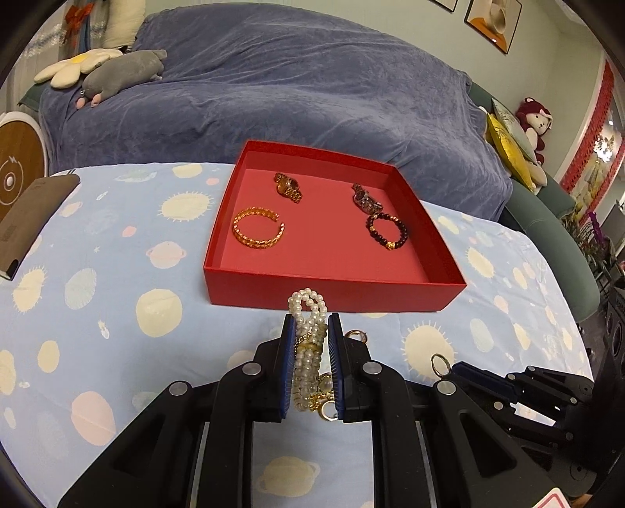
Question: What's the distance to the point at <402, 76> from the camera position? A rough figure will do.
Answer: Seen from the camera, the point at <402, 76> lies at a depth of 94 centimeters.

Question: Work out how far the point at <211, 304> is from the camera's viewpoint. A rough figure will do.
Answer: The point at <211, 304> has a depth from the camera of 19 centimeters.

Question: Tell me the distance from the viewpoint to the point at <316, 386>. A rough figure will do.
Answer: Seen from the camera, the point at <316, 386> lies at a depth of 12 centimeters.

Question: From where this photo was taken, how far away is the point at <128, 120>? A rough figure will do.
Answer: The point at <128, 120> appears at a camera distance of 52 centimeters.

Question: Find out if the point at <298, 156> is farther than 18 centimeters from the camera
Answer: yes

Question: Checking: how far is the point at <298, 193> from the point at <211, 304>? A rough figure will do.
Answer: Measured in 3D, the distance from the point at <298, 193> to the point at <211, 304> is 18 centimeters.

